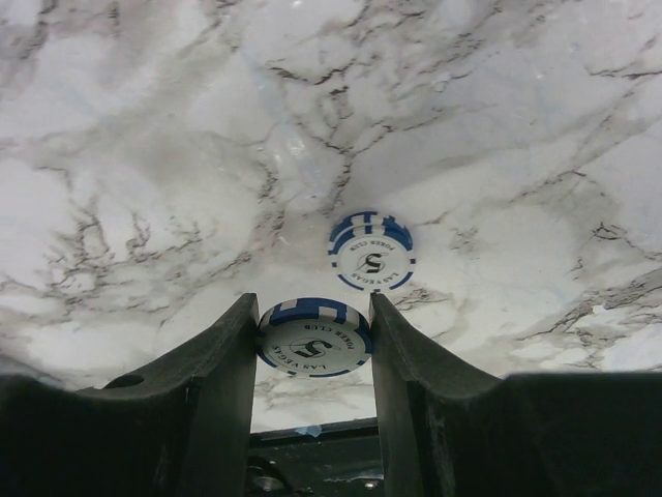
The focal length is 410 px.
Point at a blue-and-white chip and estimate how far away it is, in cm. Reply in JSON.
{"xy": [311, 337], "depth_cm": 13.2}
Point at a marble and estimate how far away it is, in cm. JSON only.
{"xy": [189, 142], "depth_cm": 17.5}
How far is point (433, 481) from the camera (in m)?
0.070
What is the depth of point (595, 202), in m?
0.170
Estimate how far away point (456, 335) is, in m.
0.235
